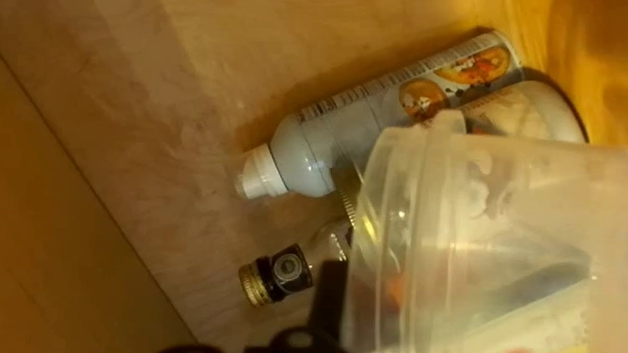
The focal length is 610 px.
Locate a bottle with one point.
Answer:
(279,273)

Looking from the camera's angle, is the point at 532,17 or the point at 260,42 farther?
the point at 260,42

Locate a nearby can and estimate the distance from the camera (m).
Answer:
(345, 145), 0.367 m

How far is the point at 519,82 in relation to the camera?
346mm

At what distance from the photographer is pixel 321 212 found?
1.519 ft

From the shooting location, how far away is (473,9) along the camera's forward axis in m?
0.42

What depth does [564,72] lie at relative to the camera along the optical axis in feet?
1.06

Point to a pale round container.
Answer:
(534, 112)

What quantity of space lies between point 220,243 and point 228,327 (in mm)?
81

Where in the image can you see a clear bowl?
(518, 258)

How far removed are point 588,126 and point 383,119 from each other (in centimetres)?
11.7

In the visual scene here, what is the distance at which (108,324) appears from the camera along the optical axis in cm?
36.2

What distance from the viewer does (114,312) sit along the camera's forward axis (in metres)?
0.38

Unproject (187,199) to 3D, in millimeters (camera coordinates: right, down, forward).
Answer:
(-87, 16, 442)

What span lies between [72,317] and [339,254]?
0.15m

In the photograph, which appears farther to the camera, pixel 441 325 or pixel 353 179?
pixel 353 179

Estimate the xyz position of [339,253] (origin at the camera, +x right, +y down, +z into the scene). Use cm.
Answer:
(1.7, 4.9, 38.7)

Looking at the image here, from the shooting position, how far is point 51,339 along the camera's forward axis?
0.982 ft

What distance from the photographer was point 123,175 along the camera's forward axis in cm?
42.6

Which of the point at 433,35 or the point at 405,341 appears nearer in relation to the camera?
the point at 405,341

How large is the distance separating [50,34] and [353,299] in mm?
309
